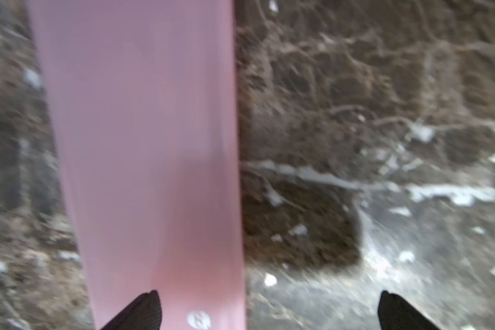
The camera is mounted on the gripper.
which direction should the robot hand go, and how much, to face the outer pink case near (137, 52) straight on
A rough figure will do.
Left: 2 inches; up: 4 inches.
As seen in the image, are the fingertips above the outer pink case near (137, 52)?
No.
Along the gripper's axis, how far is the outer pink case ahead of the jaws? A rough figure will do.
2 inches.
